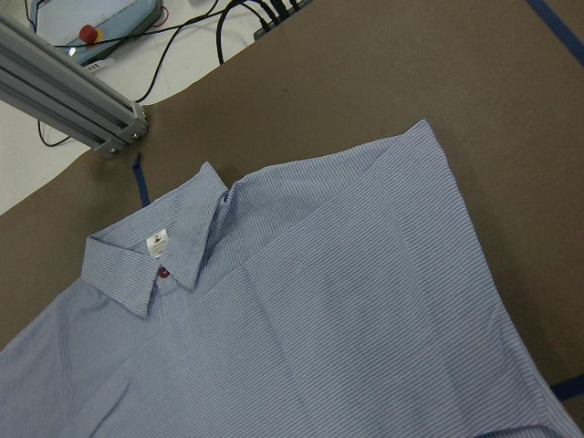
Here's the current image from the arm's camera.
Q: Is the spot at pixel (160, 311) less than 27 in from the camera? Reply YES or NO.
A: YES
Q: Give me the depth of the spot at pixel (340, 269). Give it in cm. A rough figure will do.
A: About 34 cm.
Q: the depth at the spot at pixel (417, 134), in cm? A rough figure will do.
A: Roughly 34 cm from the viewpoint.
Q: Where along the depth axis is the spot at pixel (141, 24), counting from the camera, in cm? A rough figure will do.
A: 68 cm from the camera.
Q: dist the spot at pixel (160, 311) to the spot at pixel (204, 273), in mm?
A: approx 59 mm
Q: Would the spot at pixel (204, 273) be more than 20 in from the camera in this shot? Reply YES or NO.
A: NO
